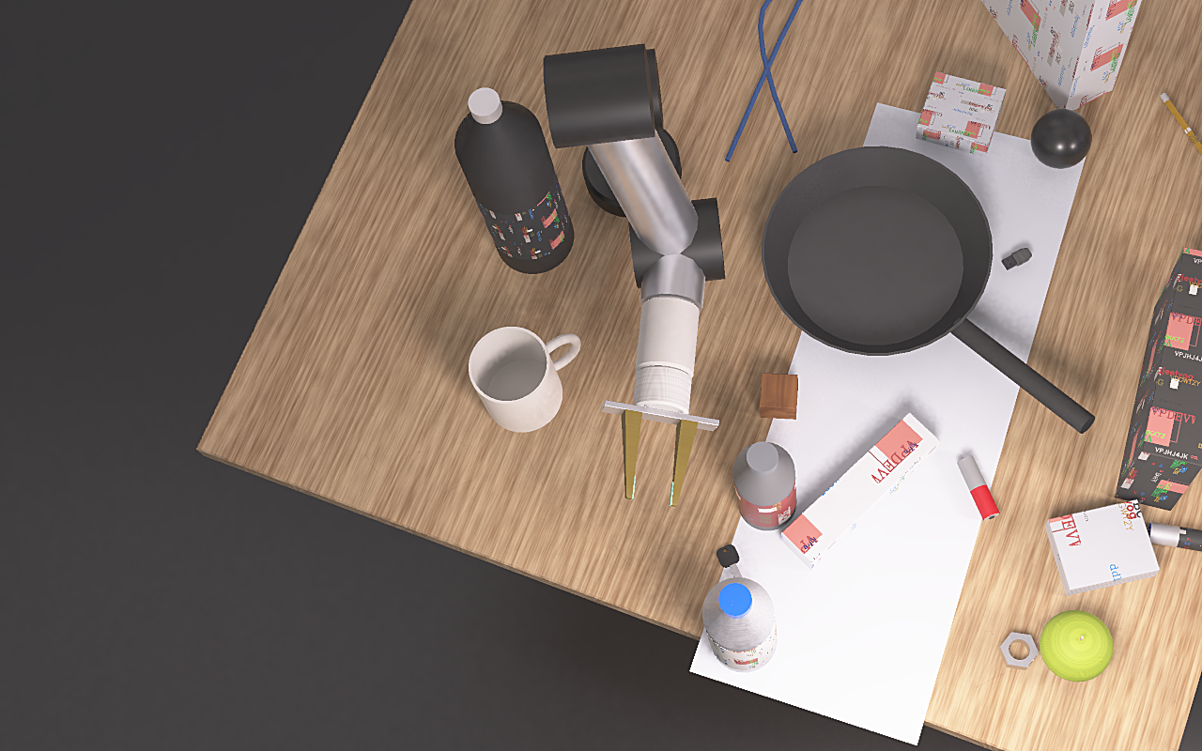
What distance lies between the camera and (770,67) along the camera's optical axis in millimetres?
1944

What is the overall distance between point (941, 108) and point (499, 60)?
1.663 feet

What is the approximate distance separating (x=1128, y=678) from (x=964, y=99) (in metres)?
0.64

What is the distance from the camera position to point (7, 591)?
2791mm

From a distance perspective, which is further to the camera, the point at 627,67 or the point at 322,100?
the point at 322,100

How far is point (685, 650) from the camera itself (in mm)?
2628

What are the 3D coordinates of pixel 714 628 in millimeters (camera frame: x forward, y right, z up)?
(1597, 105, -234)

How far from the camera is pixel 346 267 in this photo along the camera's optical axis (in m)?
1.93

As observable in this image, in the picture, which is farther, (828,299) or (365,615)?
(365,615)

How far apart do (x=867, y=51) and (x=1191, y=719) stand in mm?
1175

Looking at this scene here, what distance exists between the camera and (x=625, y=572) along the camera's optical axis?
1771 millimetres

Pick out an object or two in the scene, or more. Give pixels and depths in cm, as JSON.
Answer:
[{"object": "box", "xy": [860, 491], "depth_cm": 173.4}, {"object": "block", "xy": [778, 396], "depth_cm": 177.6}]

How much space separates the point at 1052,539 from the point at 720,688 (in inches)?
38.56

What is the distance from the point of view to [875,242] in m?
1.86

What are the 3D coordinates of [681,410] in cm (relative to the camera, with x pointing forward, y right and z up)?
(166.4, 7.7, -3.4)

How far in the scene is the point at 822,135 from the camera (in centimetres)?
191.1

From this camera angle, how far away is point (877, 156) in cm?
185.4

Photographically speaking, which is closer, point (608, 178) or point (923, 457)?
point (608, 178)
